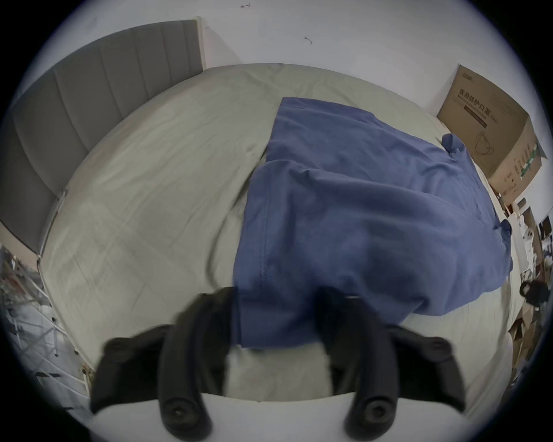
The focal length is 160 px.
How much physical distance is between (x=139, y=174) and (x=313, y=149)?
0.222m

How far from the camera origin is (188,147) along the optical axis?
0.180 metres

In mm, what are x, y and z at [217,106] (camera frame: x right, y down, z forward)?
(-112, -216, 246)

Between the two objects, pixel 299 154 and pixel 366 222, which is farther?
pixel 299 154

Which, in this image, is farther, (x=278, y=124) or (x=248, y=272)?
(x=278, y=124)

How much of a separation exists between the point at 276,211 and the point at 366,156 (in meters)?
0.137

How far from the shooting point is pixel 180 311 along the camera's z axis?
91mm

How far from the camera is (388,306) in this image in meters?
0.102

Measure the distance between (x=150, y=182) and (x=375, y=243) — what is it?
0.789 feet

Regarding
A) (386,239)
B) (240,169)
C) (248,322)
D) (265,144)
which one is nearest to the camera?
(248,322)

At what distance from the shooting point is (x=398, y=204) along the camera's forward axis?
0.420 ft

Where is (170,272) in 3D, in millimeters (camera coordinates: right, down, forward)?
(-81, 39, 105)

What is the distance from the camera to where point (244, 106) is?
241mm

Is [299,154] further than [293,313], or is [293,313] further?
[299,154]

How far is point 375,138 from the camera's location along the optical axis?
18.8cm

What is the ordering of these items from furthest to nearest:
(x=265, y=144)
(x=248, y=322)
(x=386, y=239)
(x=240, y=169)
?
(x=265, y=144) → (x=240, y=169) → (x=386, y=239) → (x=248, y=322)

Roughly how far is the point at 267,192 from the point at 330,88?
0.431m

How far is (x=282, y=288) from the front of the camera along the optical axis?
0.364ft

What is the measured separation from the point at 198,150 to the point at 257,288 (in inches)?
6.80

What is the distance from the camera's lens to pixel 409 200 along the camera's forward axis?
125mm

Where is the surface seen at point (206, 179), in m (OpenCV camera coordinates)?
(-0.070, -0.042, 0.151)

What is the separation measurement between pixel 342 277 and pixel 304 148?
14.1 cm

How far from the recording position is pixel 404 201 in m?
0.126
